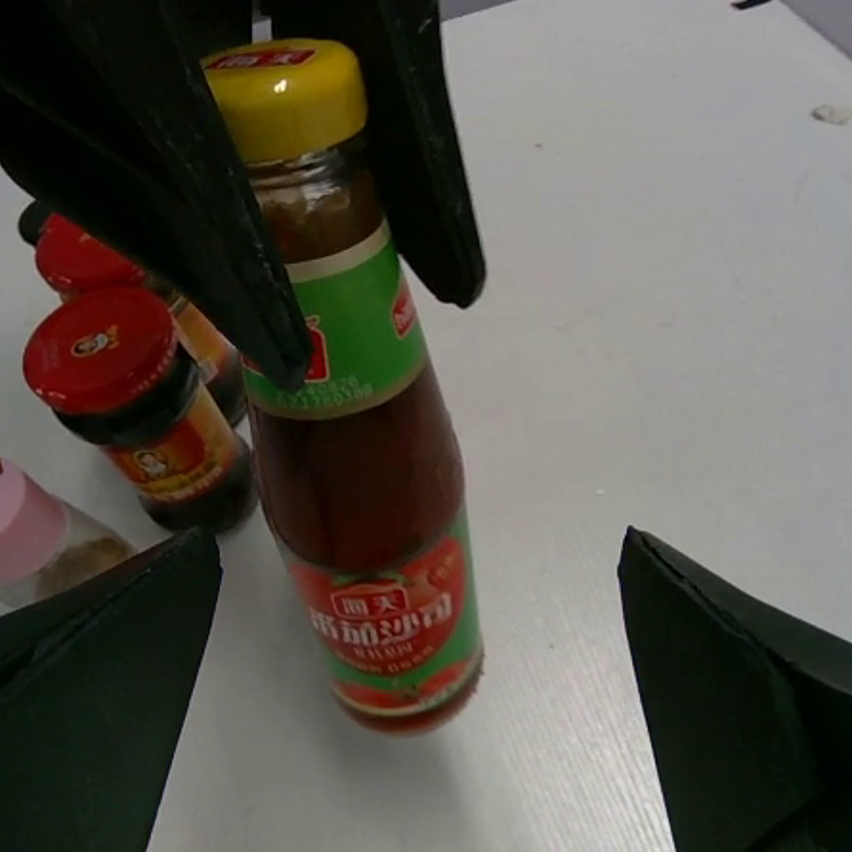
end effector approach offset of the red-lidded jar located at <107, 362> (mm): 148
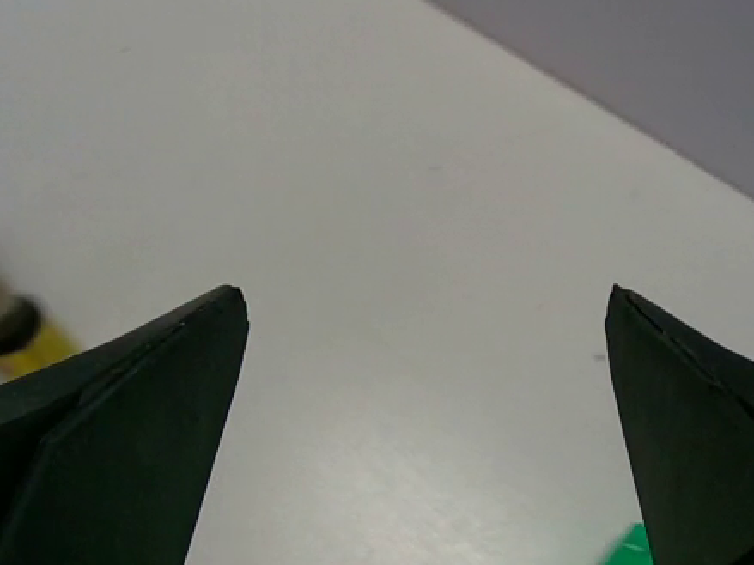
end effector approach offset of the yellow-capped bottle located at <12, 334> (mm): 96
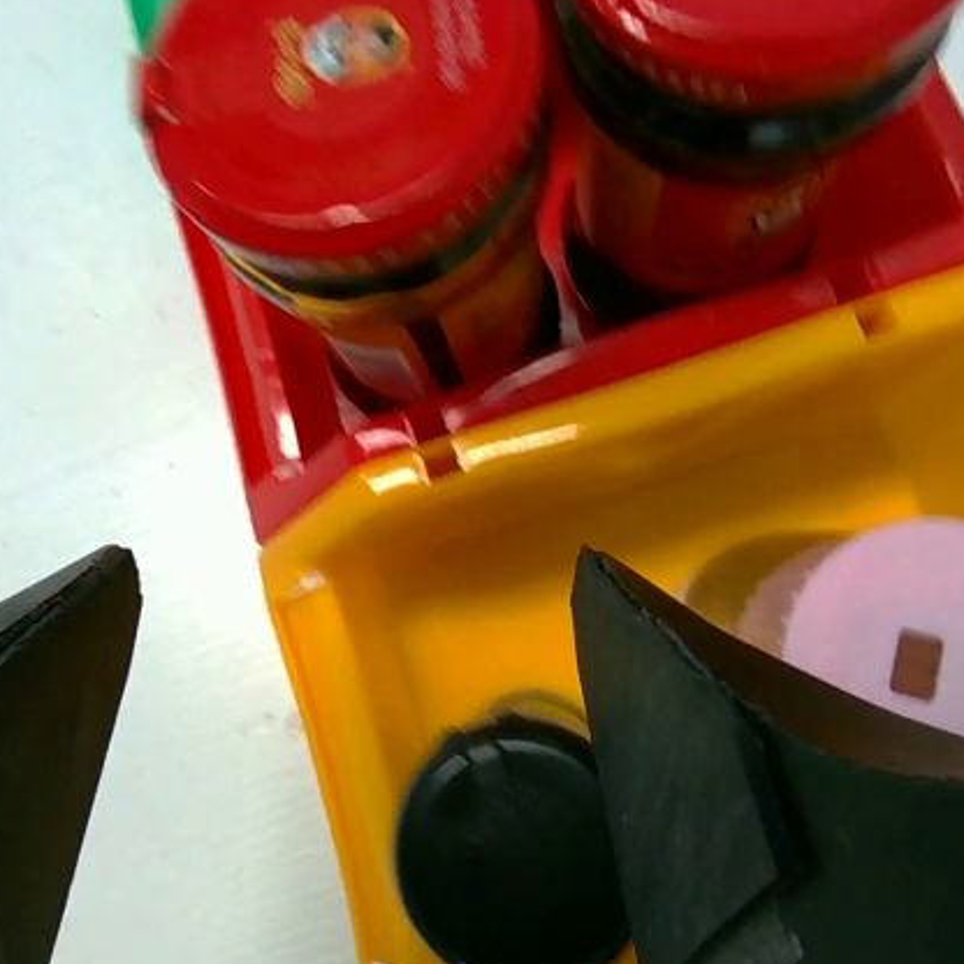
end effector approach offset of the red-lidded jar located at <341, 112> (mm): 49
